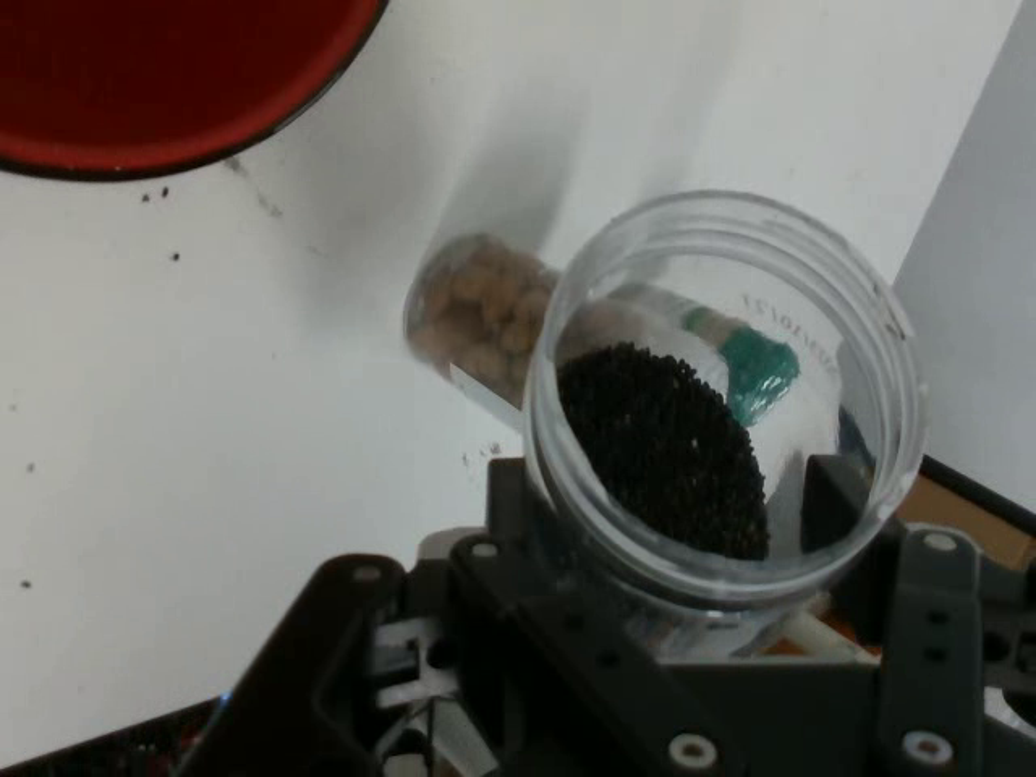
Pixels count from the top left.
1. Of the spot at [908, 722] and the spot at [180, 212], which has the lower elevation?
the spot at [180, 212]
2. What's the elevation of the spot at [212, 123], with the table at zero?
2.2 inches
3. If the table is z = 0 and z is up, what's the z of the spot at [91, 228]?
0.0 inches
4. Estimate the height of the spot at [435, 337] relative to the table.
0.7 inches
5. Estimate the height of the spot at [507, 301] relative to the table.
1.7 inches
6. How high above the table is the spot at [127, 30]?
0.9 inches
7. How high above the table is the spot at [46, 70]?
1.4 inches
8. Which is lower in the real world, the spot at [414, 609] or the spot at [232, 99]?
the spot at [232, 99]
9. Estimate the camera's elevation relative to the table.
10.9 inches
